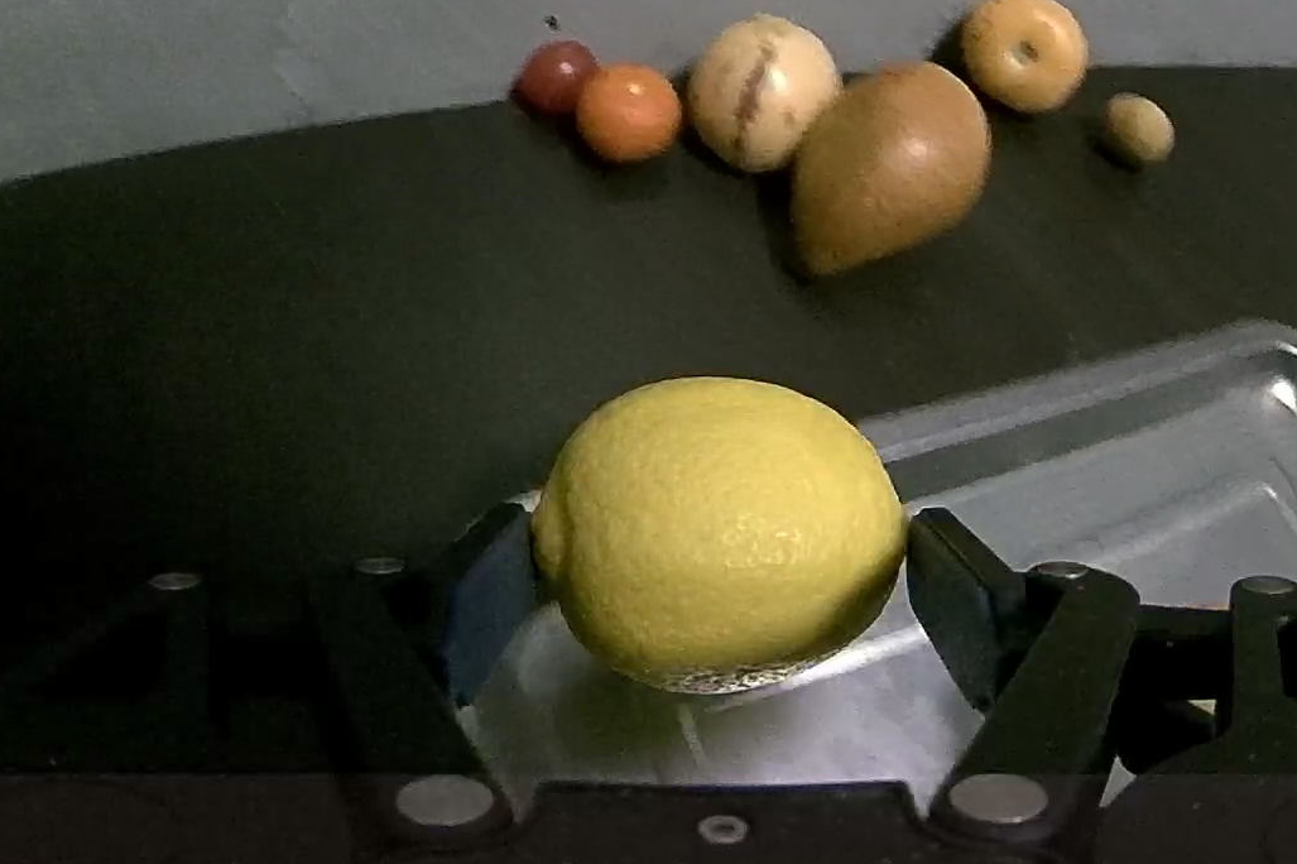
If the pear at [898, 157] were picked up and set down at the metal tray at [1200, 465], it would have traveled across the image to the right.
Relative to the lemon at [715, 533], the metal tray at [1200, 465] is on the right in the image.
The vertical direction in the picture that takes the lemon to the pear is up.
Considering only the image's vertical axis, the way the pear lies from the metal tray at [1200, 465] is up.
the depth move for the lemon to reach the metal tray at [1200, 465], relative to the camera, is farther
